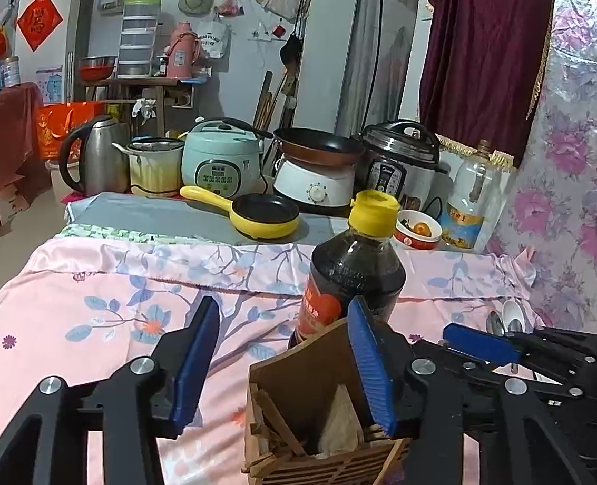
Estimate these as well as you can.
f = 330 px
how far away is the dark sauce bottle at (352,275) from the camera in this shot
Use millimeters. approx. 227mm
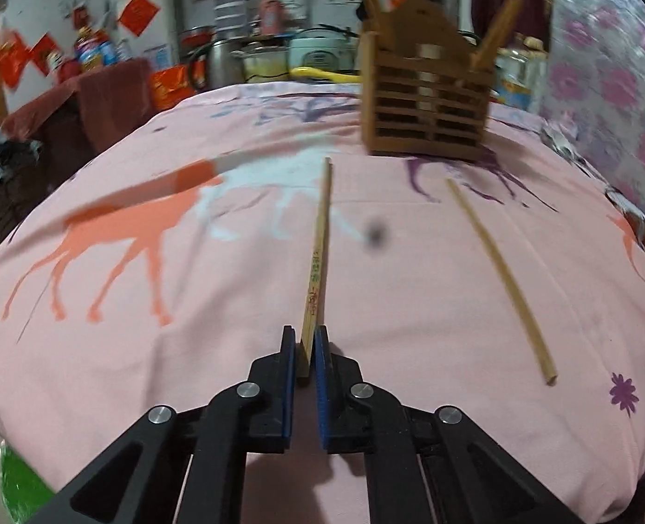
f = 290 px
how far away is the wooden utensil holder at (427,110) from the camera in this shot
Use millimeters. approx. 259mm
